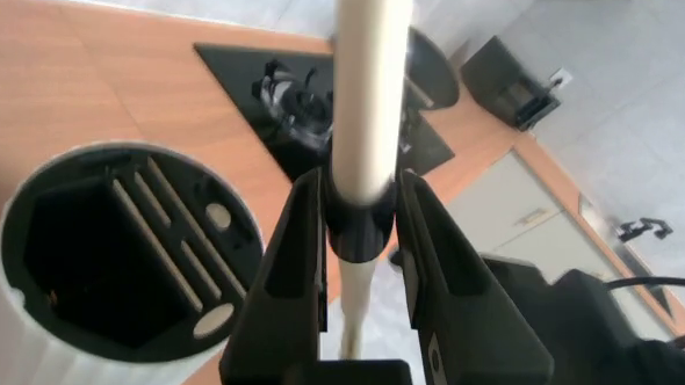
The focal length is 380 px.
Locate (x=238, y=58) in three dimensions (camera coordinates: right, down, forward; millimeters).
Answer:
(-211, -270, 759)

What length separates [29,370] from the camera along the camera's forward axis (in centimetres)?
16.1

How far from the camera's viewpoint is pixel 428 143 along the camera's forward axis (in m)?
1.168

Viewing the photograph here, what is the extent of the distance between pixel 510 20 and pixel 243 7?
5.756 feet

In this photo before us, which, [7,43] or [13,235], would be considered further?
[7,43]

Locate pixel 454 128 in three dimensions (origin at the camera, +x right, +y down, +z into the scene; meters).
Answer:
(0.417, -0.241, 1.434)

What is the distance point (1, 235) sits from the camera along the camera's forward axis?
0.153 metres

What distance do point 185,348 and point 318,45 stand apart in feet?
3.379

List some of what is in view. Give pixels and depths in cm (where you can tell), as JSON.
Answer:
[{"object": "black cooktop", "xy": [235, 73], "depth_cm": 71.8}, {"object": "pale shaft", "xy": [367, 92]}, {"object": "holder", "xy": [31, 324], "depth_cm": 14.4}]

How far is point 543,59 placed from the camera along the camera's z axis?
6.260ft

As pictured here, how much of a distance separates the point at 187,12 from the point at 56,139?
44.3cm

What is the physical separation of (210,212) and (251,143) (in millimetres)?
410

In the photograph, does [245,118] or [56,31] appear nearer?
[56,31]

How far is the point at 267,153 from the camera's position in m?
0.640

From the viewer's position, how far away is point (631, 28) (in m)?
1.901

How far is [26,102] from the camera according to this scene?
406 millimetres

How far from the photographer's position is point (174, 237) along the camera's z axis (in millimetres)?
210

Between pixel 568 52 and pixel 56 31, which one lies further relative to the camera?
pixel 568 52
